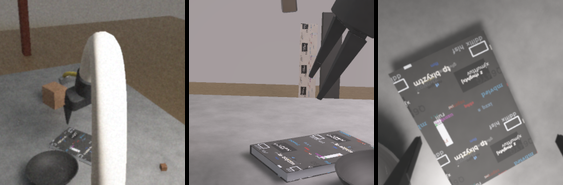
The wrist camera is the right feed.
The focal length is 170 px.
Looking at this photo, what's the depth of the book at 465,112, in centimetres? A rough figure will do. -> 22 cm
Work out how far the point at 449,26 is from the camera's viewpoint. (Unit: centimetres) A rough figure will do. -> 23 cm
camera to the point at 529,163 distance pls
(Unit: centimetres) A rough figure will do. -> 26 cm
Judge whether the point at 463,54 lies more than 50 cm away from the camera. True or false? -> false
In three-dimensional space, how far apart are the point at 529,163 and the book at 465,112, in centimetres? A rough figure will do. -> 13 cm
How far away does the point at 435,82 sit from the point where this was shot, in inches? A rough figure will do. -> 8 in
